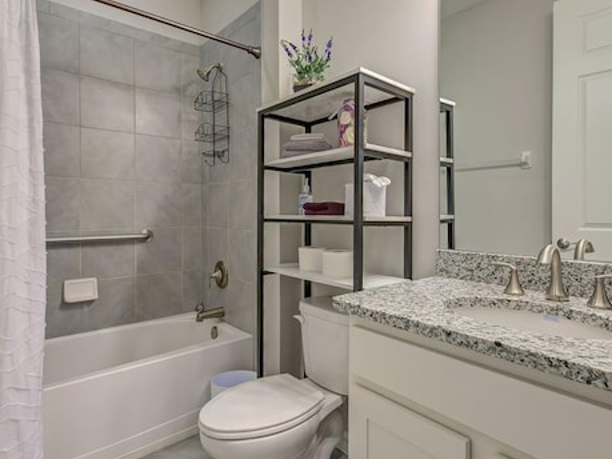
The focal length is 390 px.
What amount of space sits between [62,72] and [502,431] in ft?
8.32

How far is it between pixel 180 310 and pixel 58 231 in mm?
853

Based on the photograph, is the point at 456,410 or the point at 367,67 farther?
the point at 367,67

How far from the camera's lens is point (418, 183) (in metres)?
1.54

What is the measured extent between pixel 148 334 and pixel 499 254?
1.98 m

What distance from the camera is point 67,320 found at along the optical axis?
215cm

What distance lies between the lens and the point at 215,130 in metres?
2.50

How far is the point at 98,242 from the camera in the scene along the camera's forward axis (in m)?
2.25

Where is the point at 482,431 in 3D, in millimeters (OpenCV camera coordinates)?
(347, 399, 731)

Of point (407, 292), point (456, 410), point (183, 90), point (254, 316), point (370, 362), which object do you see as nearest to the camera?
point (456, 410)

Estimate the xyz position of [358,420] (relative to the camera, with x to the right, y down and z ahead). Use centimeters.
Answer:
(14, 52, 101)

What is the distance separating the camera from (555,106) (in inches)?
46.6

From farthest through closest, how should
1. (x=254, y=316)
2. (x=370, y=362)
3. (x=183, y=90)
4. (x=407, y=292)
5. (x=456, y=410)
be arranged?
(x=183, y=90)
(x=254, y=316)
(x=407, y=292)
(x=370, y=362)
(x=456, y=410)

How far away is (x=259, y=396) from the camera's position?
1.37 m

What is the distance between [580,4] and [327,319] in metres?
1.28

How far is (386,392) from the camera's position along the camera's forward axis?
0.94 meters

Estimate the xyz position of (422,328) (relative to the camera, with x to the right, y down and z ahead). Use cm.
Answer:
(26, 22, 84)

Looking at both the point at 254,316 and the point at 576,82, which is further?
the point at 254,316

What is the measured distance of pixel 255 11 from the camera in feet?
7.03

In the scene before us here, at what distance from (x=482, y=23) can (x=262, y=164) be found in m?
1.02

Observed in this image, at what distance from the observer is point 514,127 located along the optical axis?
1.29m

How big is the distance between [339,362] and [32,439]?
3.78ft

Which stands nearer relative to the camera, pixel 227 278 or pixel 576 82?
pixel 576 82
